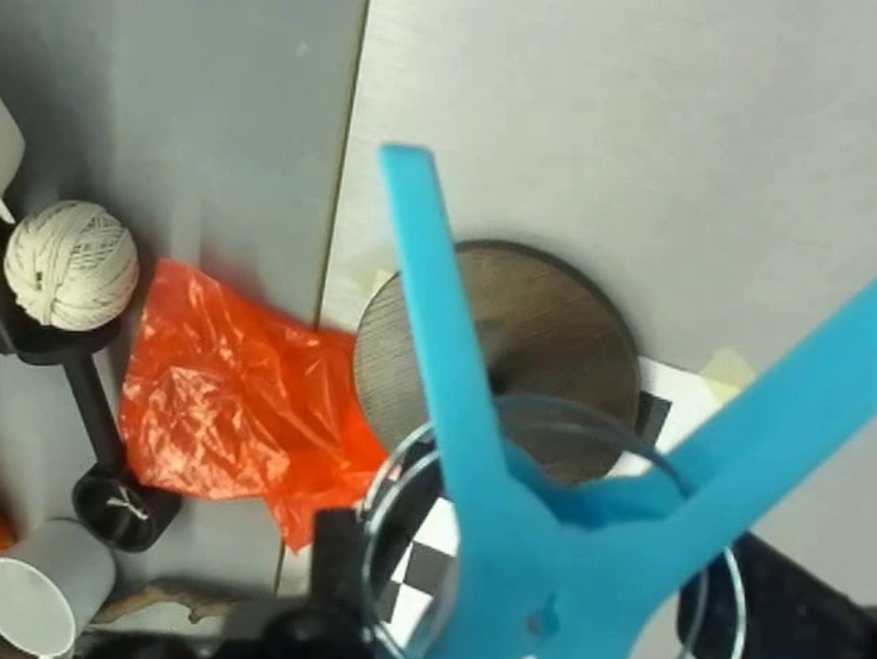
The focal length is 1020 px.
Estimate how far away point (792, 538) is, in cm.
59.0
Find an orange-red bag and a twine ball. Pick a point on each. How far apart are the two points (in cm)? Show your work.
Orange-red bag: pixel (244, 418), depth ≈ 67.0 cm
Twine ball: pixel (70, 251), depth ≈ 61.8 cm
Offset across the image ≈ 14.2 cm
Depth offset = 67.0 - 61.8 = 5.2 cm
Total distance = √(offset across the image² + depth offset²) = √(14.2² + 5.2²) = 15.1 cm
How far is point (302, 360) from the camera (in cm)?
65.0
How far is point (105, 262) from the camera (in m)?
0.628
